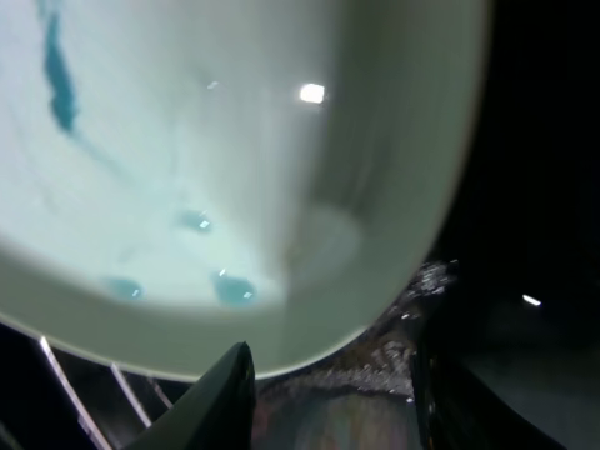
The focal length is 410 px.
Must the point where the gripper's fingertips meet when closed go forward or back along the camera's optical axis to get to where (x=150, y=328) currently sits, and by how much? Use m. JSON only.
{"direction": "forward", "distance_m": 0.037}

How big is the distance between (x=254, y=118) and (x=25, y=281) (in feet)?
0.33

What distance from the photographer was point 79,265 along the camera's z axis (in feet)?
0.44

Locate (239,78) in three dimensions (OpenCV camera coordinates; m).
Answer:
(-0.013, -0.031, 0.088)

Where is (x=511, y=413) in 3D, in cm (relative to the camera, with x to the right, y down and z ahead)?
(3.2, 2.8, 5.9)

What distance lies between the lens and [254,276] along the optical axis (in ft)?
0.38

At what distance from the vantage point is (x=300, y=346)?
0.11 meters

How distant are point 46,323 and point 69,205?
0.132 feet

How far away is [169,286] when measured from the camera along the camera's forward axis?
12.9 cm

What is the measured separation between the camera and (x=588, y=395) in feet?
0.27

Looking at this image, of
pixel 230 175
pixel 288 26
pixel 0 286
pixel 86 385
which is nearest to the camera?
pixel 288 26

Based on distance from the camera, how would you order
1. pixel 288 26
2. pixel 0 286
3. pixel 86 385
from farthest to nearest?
pixel 86 385 > pixel 0 286 > pixel 288 26

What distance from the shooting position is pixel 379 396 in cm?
11.5

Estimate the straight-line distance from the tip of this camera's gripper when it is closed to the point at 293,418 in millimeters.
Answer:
55

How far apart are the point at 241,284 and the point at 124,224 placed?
1.54 inches

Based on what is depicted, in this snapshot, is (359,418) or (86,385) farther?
(86,385)

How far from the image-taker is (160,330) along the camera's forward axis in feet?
0.43

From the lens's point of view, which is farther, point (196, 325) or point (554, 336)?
point (196, 325)

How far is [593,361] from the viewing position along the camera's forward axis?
0.262 feet

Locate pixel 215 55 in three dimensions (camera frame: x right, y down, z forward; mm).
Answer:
(-18, -36, 86)

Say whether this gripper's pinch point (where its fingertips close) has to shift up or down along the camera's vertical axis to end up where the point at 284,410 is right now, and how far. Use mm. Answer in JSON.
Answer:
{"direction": "down", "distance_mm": 29}

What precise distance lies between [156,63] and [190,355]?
0.274 ft

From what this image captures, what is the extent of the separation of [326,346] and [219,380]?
0.119ft

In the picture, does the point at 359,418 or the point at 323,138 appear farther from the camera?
the point at 359,418

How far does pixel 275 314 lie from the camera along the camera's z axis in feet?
0.38

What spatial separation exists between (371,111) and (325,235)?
3.2 centimetres

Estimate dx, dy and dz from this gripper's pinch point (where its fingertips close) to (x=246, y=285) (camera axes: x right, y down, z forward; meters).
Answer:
(-0.021, -0.017, 0.023)
